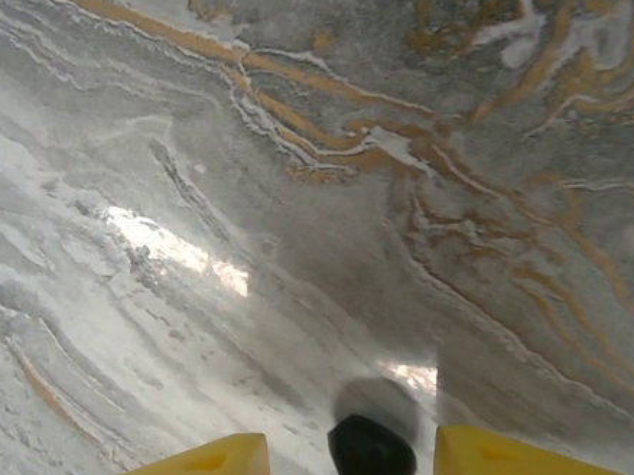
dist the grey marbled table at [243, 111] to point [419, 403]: 6 cm
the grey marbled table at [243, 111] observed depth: 9 cm
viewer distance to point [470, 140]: 8 cm
